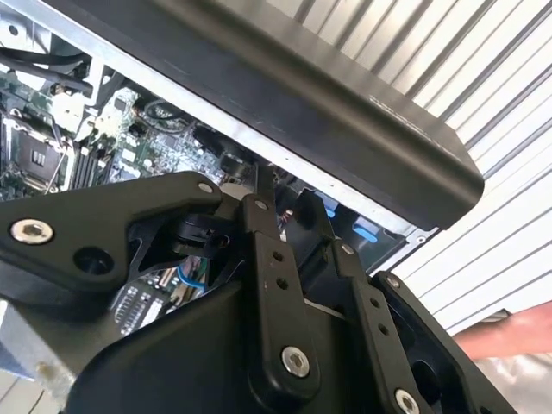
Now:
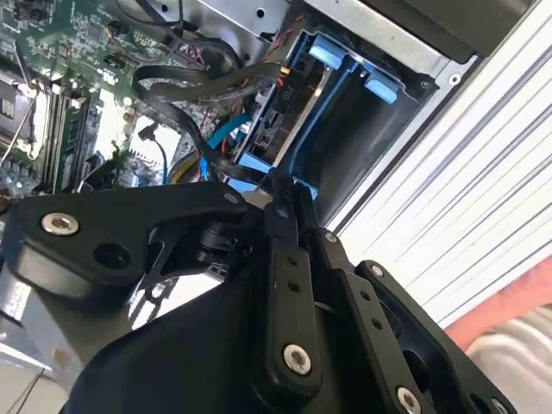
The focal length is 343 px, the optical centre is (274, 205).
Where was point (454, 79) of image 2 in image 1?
[421, 240]
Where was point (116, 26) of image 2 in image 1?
[139, 105]
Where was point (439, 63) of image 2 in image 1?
[409, 228]
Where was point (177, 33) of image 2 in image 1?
hidden
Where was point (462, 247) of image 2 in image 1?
[440, 291]
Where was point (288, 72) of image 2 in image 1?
[292, 213]
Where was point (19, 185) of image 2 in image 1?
hidden
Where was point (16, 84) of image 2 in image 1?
[48, 141]
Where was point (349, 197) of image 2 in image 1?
hidden
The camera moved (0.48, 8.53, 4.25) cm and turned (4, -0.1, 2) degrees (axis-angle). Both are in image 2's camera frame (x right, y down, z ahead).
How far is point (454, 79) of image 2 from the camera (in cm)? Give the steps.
In image 1: (421, 240)
Lens distortion: small
Corrected for the turn = (421, 240) rotated by (-4, 0.1, -2) degrees = (425, 259)
Shift in y = 259 − 79 = 180 px
Pixels from centre = 259 − 205 = 54 px
Depth = (focal length × move down − pixels from centre × move ahead) / shift = (343 × 8.53 − 54 × 4.25) / 180 = (2925.79 − 229.5) / 180 = 2696.29 / 180 = 15.0 cm
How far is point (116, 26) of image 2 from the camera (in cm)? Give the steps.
In image 1: (139, 105)
Lens distortion: small
Corrected for the turn = (139, 105) rotated by (-4, 0.1, -2) degrees = (139, 135)
Shift in y = 135 − 26 = 109 px
Pixels from centre = 135 − 205 = -70 px
Depth = (focal length × move down − pixels from centre × move ahead) / shift = (343 × 8.53 − (-70) × 4.25) / 109 = (2925.79 − (-297.5)) / 109 = 3223.29 / 109 = 29.6 cm
